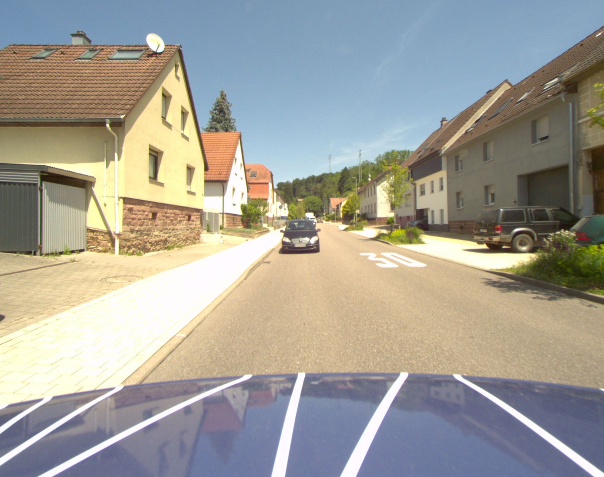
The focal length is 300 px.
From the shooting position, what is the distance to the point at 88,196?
1009 cm

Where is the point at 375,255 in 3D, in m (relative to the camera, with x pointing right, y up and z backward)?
(3.28, -0.74, -13.56)

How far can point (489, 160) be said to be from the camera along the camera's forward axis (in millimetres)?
19490

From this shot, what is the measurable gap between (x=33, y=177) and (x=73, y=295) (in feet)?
15.1

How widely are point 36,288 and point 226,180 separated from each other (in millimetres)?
18347

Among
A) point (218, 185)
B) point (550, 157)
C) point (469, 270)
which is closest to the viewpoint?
point (469, 270)

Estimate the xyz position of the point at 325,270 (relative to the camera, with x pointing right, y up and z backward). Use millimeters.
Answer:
(738, -1027, -9816)

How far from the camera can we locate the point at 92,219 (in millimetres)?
10146

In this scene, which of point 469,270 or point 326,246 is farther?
point 326,246

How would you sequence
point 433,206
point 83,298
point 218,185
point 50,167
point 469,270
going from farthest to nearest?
point 433,206 → point 218,185 → point 50,167 → point 469,270 → point 83,298

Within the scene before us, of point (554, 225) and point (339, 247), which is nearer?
point (554, 225)

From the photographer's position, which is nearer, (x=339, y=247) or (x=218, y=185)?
(x=339, y=247)

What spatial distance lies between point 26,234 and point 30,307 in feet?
14.7

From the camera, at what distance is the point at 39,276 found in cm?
693

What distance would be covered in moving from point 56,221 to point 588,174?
19841 millimetres

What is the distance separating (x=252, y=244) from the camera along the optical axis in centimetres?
1848

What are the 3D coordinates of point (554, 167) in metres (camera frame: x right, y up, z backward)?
(11.87, 3.34, -14.12)

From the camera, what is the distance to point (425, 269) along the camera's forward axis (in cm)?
975

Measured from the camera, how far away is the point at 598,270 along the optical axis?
6141 mm

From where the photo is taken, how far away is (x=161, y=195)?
1273 cm

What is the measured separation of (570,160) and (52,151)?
2048 cm

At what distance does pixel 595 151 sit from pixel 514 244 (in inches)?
230

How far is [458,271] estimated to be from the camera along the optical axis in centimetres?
913
